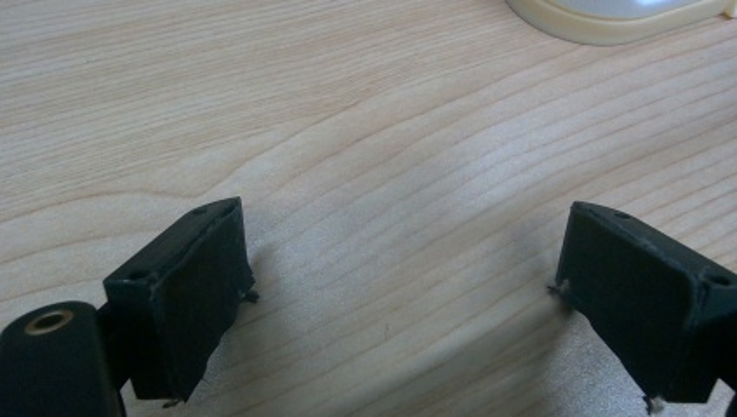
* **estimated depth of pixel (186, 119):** 13.5 cm
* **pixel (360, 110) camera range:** 13.9 cm
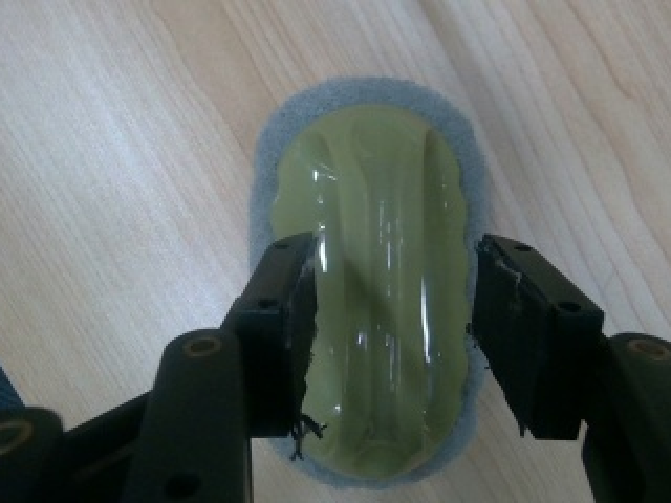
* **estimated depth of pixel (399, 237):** 12.6 cm
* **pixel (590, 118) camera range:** 17.1 cm
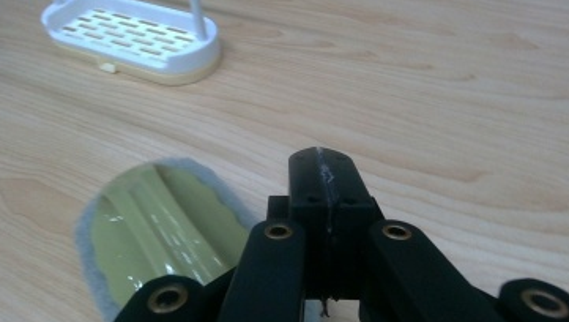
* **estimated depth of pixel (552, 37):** 30.5 cm
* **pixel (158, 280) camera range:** 6.4 cm
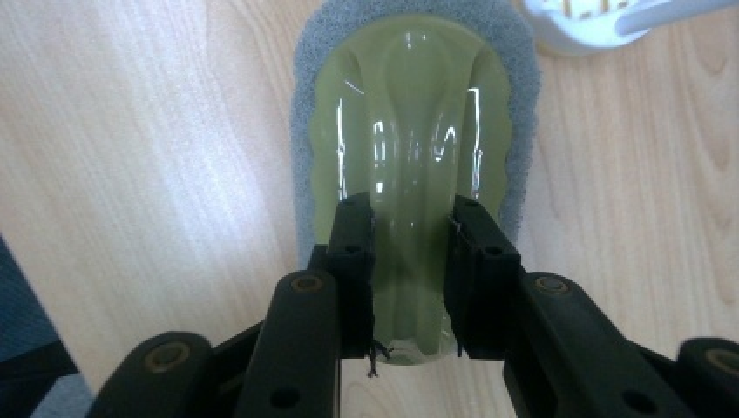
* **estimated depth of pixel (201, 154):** 17.0 cm
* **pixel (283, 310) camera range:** 6.4 cm
